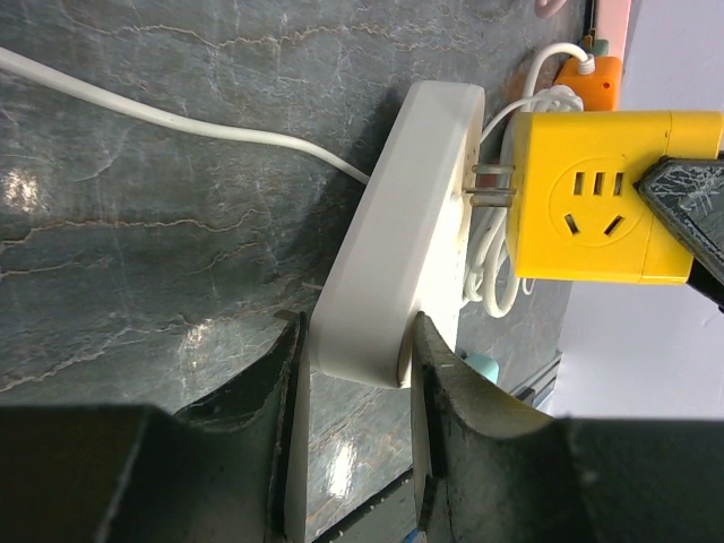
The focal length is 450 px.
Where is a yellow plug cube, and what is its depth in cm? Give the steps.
Location: (582, 225)
Endpoints: (610, 280), (618, 112)
Apparent size = sqrt((618 - 610)^2 + (280 - 112)^2) = 168 px
True size: about 5.7 cm
Depth = focal length * true size / apparent size = 450 * 5.7 / 168 = 15.3 cm
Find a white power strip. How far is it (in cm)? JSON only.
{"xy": [398, 268], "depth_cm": 14.2}
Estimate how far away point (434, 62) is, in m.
0.221
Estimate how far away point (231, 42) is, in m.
0.128
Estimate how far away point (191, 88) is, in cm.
12.2
